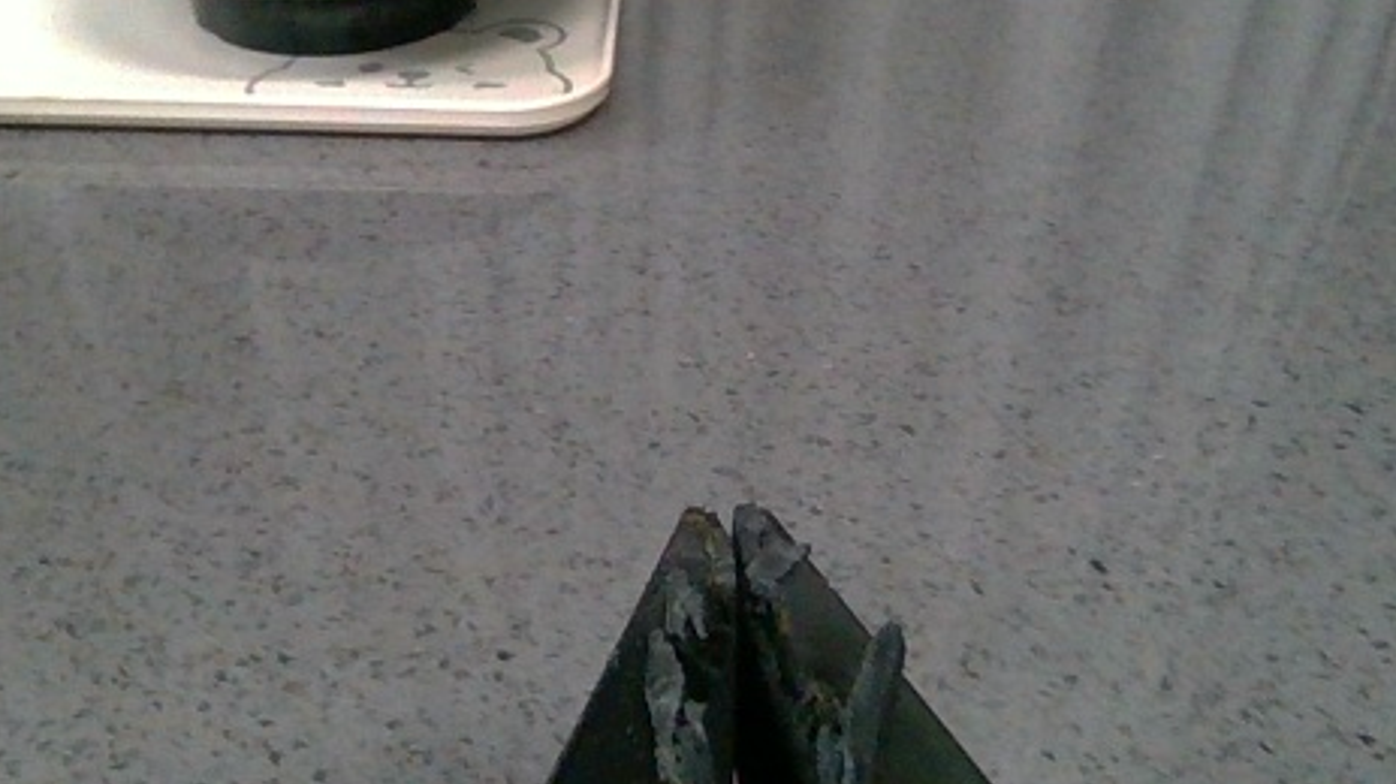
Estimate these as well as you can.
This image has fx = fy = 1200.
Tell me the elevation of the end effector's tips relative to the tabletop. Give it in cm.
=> about 9.9 cm
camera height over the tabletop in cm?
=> about 17.0 cm
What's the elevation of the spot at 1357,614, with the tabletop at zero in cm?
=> about 0.0 cm
